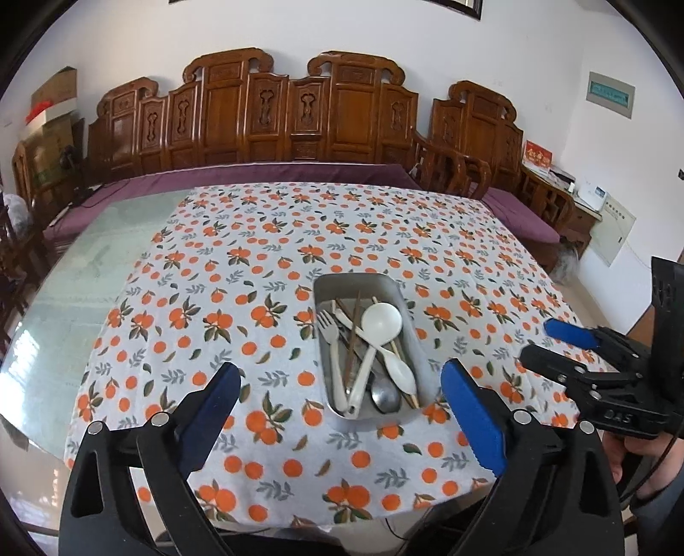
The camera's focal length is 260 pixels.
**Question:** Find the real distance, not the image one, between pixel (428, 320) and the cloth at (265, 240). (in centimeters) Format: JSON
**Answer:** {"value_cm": 34.7}

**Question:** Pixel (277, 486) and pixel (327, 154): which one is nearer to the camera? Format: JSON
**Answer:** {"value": "pixel (277, 486)"}

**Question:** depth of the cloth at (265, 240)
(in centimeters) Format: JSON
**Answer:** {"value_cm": 51.3}

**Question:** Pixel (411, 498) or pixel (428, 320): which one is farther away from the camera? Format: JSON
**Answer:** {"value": "pixel (428, 320)"}

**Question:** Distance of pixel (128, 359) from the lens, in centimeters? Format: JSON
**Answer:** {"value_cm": 28.1}

